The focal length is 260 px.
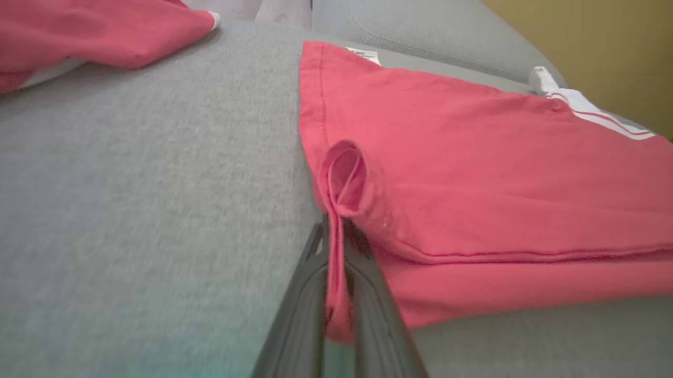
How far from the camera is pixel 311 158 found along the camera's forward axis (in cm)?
13.7

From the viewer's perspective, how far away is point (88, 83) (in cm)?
14.3

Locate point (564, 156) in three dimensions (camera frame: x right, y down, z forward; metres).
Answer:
(0.180, -0.035, 0.197)

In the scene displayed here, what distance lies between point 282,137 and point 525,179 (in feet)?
0.528

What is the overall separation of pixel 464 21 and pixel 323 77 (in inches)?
21.00

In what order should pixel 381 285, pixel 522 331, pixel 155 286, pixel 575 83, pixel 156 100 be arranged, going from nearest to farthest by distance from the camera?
pixel 381 285 → pixel 155 286 → pixel 522 331 → pixel 156 100 → pixel 575 83

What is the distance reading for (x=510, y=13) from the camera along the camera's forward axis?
0.806m

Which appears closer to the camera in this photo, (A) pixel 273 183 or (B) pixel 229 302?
(B) pixel 229 302

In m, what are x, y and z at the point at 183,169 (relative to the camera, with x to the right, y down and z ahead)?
(-0.074, -0.015, 0.122)

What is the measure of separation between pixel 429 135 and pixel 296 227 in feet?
0.381

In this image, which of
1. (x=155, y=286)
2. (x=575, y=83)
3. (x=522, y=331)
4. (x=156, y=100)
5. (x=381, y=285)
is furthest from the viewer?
(x=575, y=83)

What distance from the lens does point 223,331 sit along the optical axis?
3.54 inches

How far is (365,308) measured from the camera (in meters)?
0.067

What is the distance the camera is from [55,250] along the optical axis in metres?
0.091

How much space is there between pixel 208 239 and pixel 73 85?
133 millimetres

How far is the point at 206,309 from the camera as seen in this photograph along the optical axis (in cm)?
9.2

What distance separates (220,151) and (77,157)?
0.063 meters

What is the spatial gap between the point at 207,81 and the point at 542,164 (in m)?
0.242

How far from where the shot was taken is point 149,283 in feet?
0.302

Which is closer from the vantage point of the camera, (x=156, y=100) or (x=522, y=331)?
(x=522, y=331)

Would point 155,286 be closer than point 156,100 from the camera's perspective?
Yes

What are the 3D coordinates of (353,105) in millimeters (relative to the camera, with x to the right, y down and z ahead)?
(12, -67, 180)

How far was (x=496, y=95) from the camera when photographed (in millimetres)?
230
